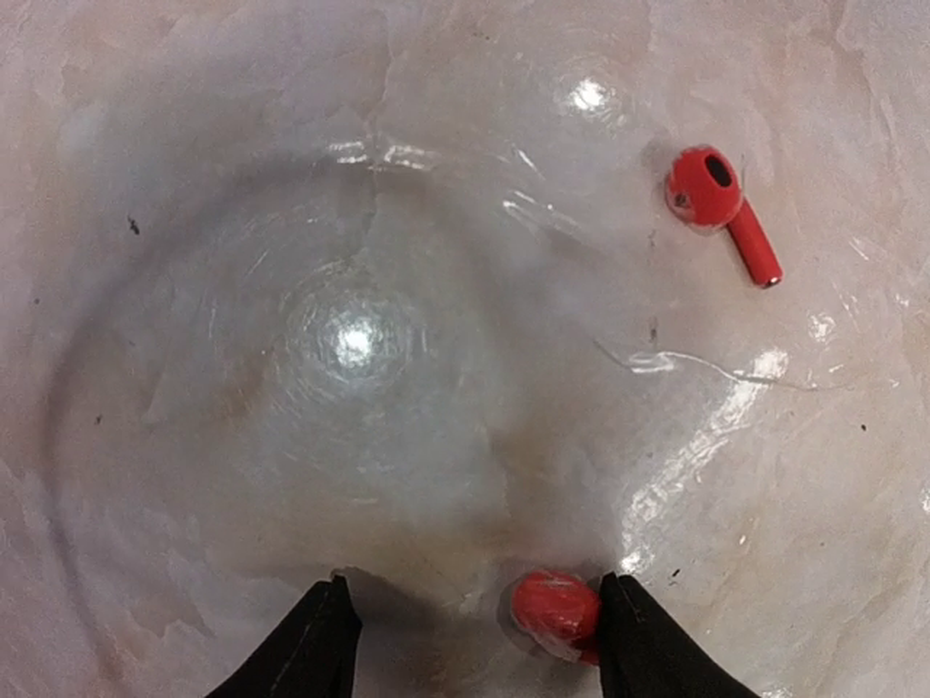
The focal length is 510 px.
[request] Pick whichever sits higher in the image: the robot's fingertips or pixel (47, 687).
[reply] The robot's fingertips
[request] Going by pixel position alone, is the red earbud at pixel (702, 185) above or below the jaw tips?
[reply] Above
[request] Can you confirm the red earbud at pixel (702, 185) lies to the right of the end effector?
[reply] Yes
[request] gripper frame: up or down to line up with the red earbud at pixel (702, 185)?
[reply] Up
